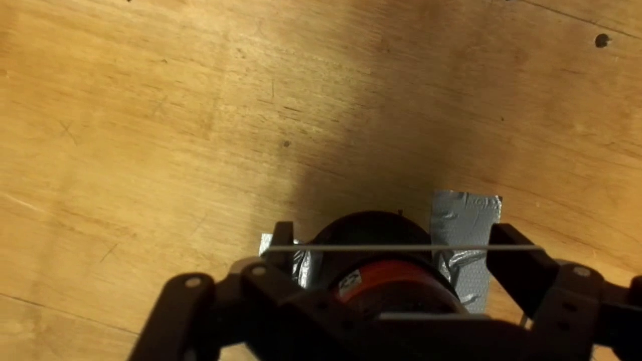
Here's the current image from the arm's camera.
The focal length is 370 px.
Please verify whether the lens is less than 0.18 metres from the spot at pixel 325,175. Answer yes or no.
no
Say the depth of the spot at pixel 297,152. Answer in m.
0.255
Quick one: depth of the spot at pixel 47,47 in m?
0.248
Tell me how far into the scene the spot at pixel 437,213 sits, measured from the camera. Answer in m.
0.259
